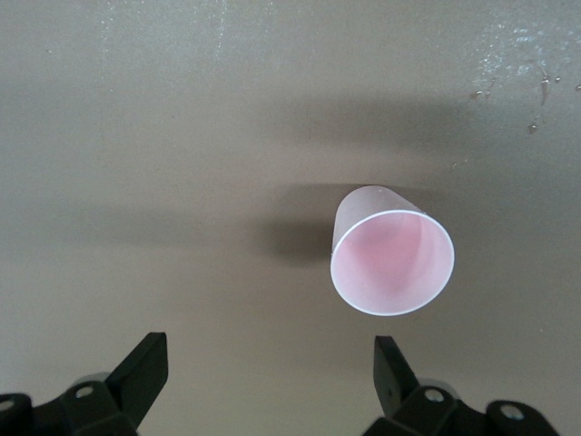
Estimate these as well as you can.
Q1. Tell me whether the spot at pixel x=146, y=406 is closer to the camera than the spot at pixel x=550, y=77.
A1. yep

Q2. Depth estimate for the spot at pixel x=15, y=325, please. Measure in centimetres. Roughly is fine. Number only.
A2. 35

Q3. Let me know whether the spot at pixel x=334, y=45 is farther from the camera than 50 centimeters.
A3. nope

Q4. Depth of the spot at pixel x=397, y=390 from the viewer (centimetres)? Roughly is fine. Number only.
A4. 12

